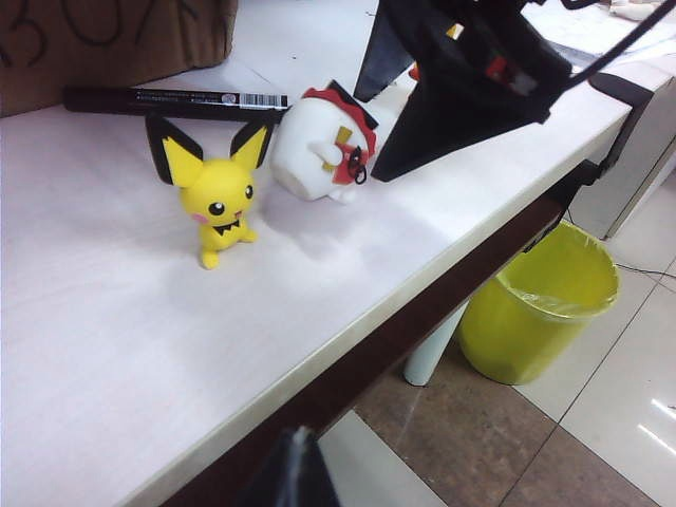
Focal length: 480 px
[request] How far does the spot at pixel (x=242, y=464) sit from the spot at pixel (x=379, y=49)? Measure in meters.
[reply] 0.22 m
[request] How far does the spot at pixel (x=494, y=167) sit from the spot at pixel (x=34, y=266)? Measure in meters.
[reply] 0.27 m
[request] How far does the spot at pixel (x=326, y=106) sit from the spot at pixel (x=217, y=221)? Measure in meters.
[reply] 0.08 m
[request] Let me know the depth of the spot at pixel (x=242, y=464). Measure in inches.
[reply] 7 in
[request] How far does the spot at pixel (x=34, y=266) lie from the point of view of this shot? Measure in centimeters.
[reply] 22 cm
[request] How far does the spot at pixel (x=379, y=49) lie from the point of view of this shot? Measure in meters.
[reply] 0.27 m
